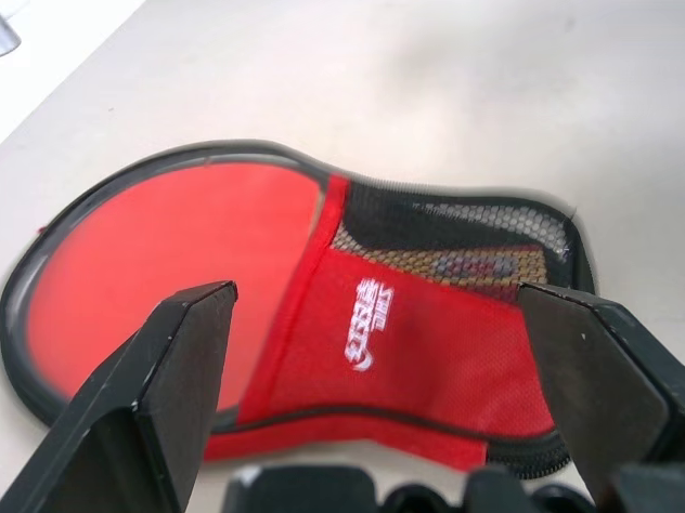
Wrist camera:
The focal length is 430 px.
**How far into the scene is the spot at pixel (624, 317), counting from the camera? Reply in plain English.**
Close to 2.9 inches.

**How far into the scene is the case at (320, 313), counting from the camera? Reply in plain English.**
Close to 6.8 inches.

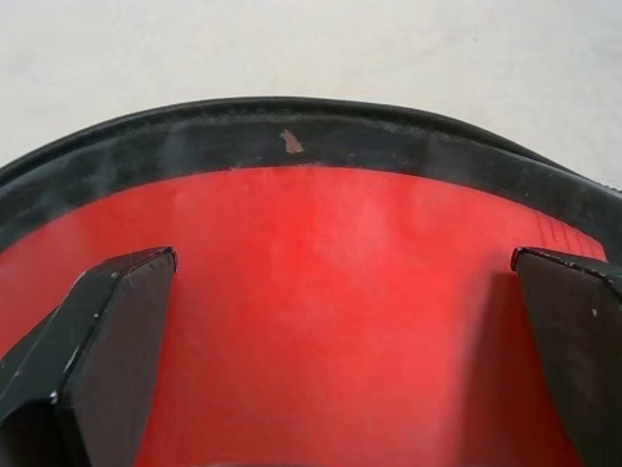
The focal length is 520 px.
**How far into the scene is the spot at pixel (411, 441), counting from the camera? Reply in plain English.**
Close to 3.6 inches.

**How far into the scene is the red cloth at (317, 245), counting from the camera? Reply in plain English.**
Close to 4.4 inches.

